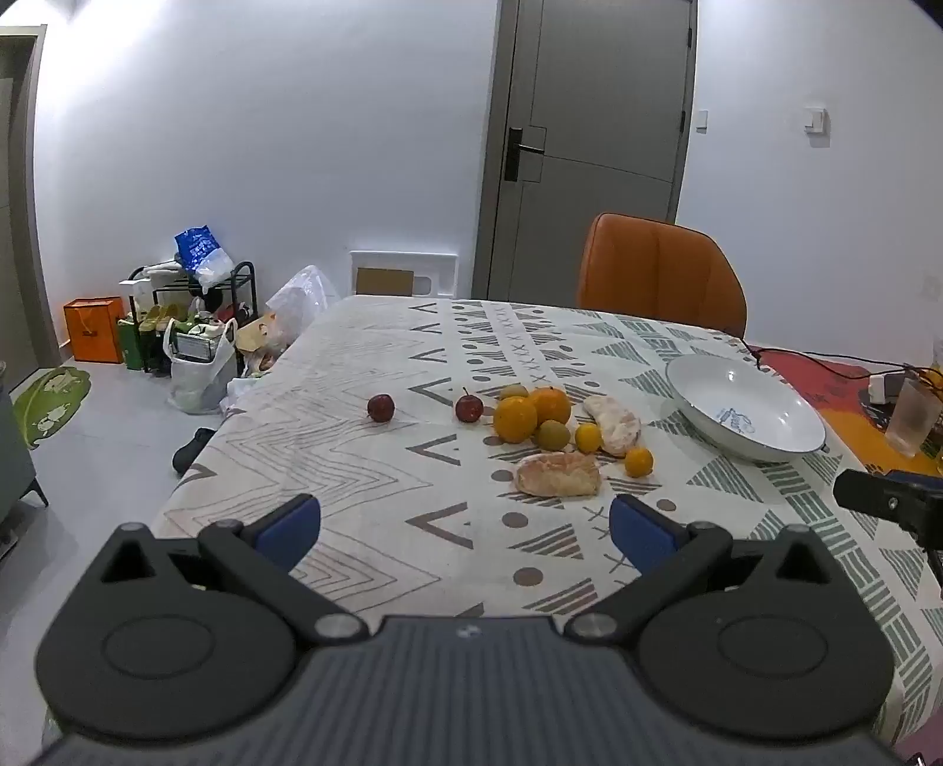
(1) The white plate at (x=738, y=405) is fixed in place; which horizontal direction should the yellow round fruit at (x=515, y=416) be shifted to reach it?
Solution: right
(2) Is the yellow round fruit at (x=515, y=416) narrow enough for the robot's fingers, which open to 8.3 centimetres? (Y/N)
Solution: Y
